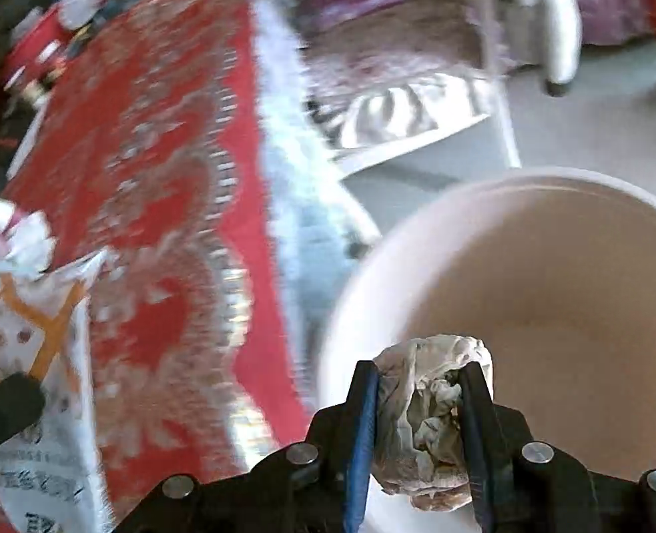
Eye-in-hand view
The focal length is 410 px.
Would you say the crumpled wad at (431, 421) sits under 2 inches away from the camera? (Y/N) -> N
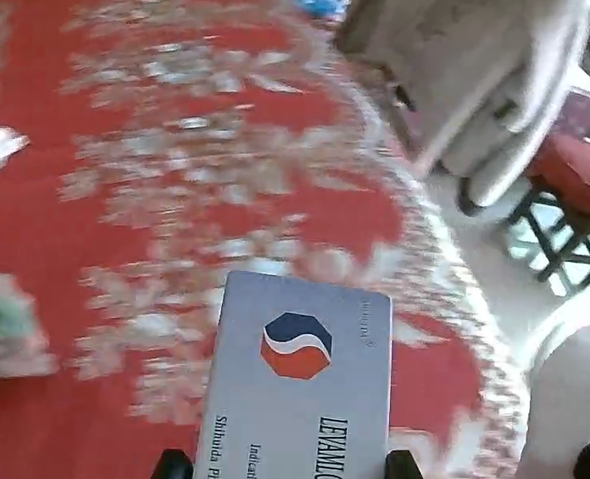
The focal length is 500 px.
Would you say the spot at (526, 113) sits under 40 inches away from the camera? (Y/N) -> Y
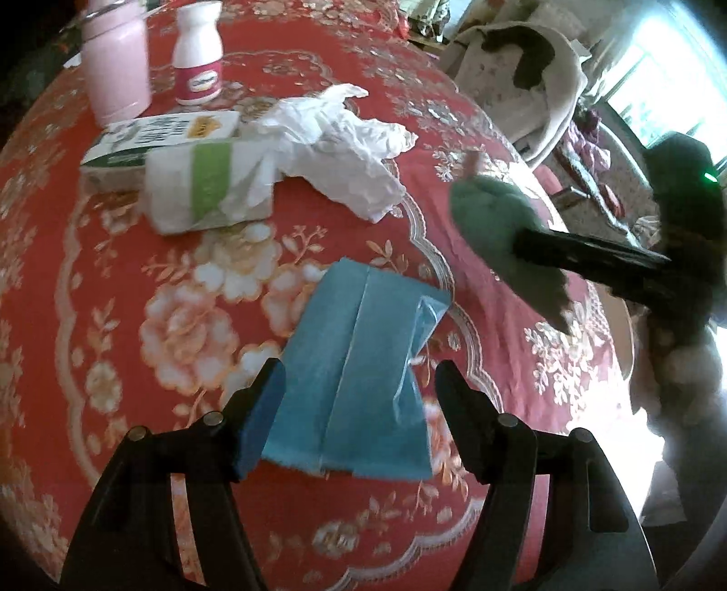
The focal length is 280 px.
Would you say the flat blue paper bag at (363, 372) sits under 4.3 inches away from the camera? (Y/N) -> N
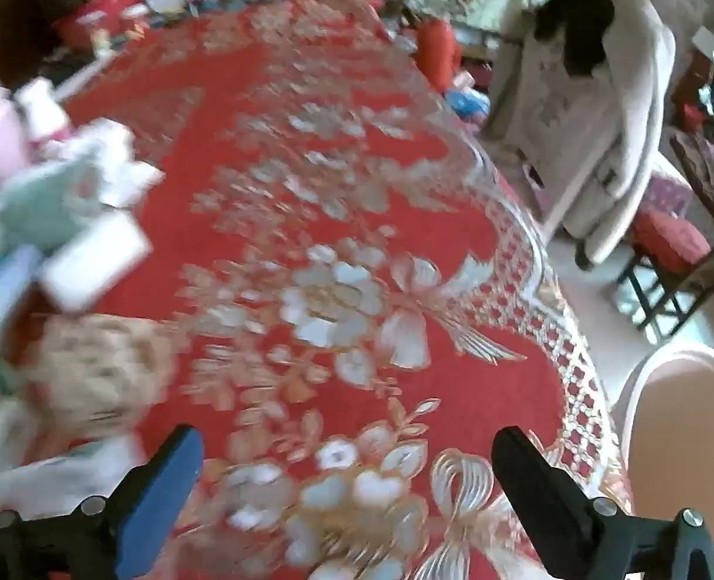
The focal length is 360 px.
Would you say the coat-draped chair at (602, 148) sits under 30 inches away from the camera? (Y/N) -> Y
